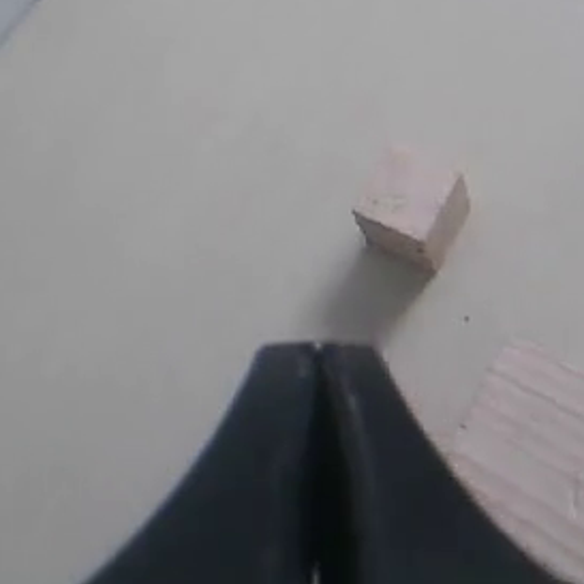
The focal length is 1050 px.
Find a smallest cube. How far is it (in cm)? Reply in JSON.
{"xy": [413, 206], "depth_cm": 48.1}
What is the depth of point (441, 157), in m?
0.535
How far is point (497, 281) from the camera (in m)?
0.496
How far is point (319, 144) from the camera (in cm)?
55.6
